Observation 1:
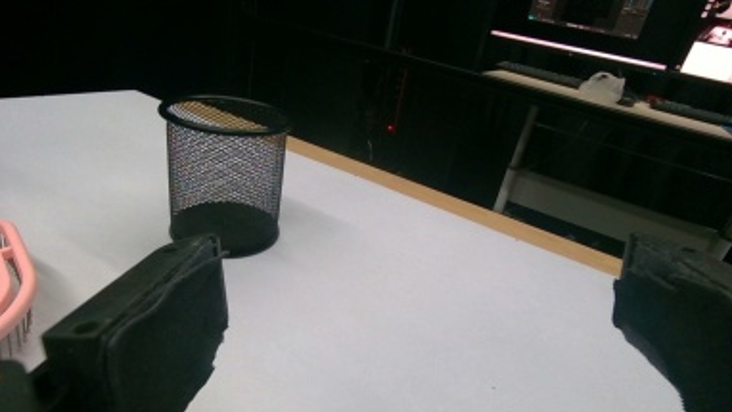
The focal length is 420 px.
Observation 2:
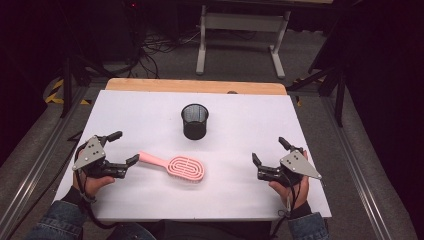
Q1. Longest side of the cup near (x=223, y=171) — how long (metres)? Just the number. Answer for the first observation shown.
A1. 0.121

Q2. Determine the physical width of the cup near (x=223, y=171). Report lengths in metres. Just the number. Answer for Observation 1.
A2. 0.077

